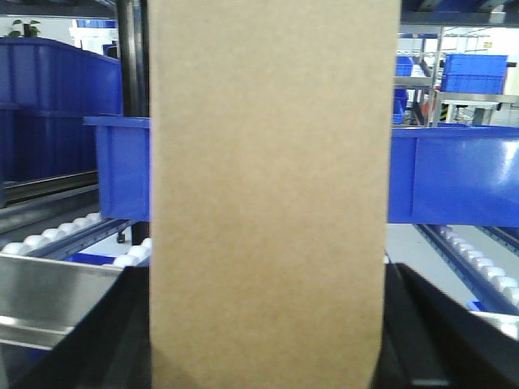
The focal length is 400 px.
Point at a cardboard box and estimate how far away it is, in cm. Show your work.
Location: (268, 186)
Edge pixels: (152, 194), (387, 194)
Size in pixels = 387 - 152 = 235 px
Physical size ~ 4.6 cm
Distance = focal length * physical size / size in pixels = 400 * 4.6 / 235 = 7.8 cm
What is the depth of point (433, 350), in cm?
7.7
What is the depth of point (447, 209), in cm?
68.5
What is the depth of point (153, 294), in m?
0.08
